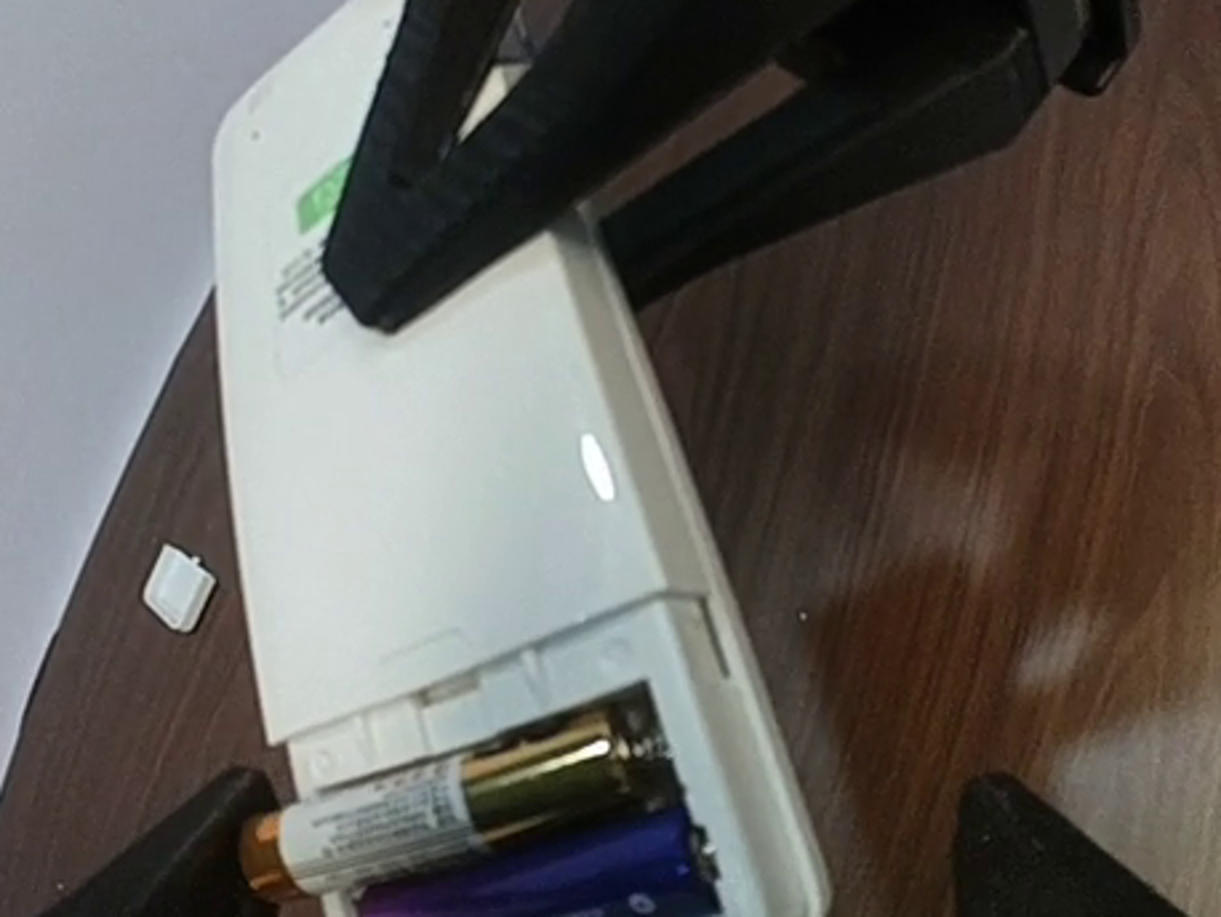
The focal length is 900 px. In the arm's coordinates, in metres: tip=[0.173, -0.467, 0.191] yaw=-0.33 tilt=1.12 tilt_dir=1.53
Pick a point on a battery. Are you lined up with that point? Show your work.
Battery: pixel (627, 873)
Spot straight below the gripper: (616, 830)
Offset right in the image ≈ 0.014 m
Offset up in the image ≈ -0.007 m
Image right, in the arm's axes = (cos(yaw), sin(yaw)) = (cos(-0.33), sin(-0.33)) = (0.946, -0.324)
Image up, in the arm's axes = (-sin(yaw), cos(yaw)) = (0.324, 0.946)
Move = offset right * image right + offset up * image up = 0.014 * (0.946, -0.324) + (-0.007) * (0.324, 0.946) = (0.011, -0.011) m
New position = tip + move = (0.173, -0.467) + (0.011, -0.011) = (0.184, -0.478) m
Distance to move = sqrt(0.011^2 + (-0.011)^2) = 0.016 m
Lined up (within 0.02 m)? 0.016 < 0.02, so yes
